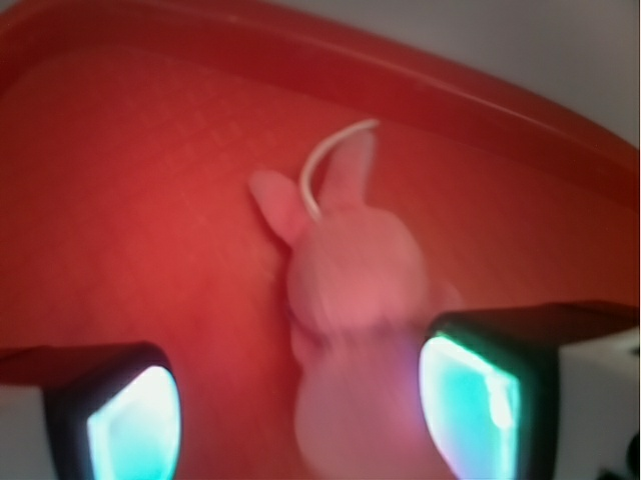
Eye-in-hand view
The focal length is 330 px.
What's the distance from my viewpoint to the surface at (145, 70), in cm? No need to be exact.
I'd say 11 cm.
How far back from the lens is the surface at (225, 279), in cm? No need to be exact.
Looks like 10 cm.
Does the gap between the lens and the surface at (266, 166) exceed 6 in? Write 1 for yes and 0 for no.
0
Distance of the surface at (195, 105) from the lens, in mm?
106 mm or so.
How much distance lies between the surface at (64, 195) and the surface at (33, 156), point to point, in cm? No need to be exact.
About 2 cm apart.
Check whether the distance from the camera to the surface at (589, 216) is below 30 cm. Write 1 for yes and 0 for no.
1
